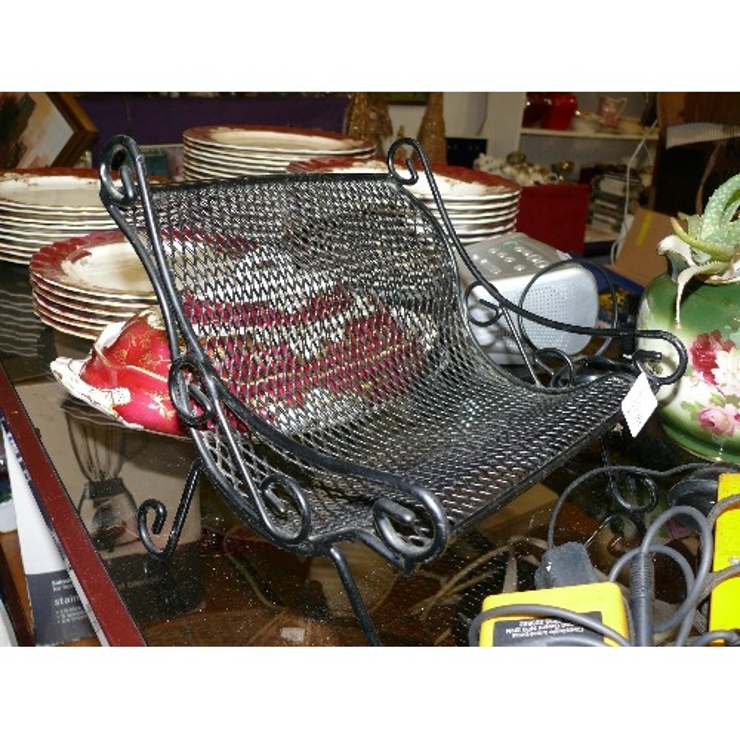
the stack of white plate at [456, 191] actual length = 0.24 m
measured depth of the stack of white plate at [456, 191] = 1.45 m
